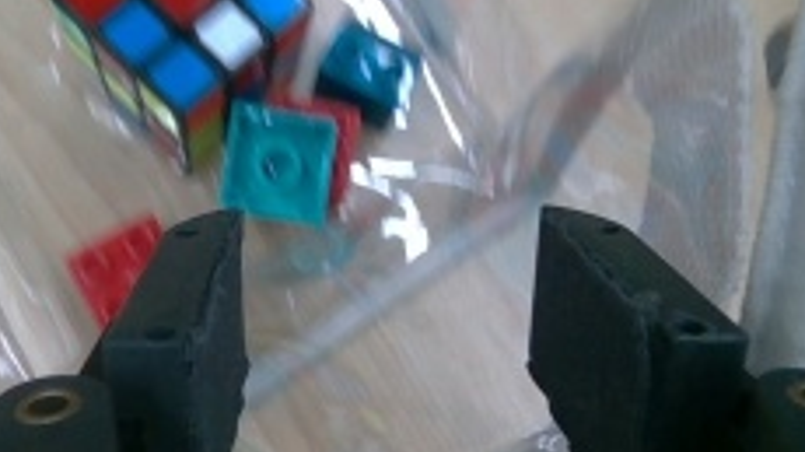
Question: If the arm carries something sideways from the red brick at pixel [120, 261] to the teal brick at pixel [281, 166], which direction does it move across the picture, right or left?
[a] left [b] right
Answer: b

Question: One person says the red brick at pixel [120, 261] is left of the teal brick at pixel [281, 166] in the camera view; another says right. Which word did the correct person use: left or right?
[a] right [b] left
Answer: b

